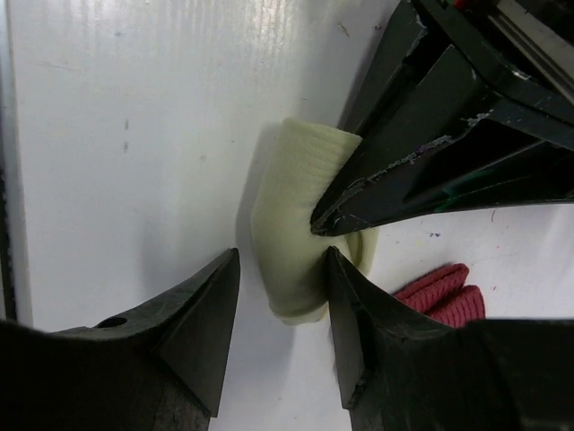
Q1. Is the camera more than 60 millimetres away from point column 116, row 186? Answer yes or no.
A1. yes

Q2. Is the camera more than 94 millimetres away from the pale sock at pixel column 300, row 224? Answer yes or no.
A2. yes

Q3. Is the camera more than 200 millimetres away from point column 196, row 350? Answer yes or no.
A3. no

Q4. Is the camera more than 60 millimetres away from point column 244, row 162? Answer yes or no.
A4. yes

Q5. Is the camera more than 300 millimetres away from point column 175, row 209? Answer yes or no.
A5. no

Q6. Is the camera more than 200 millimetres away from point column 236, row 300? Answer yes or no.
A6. no

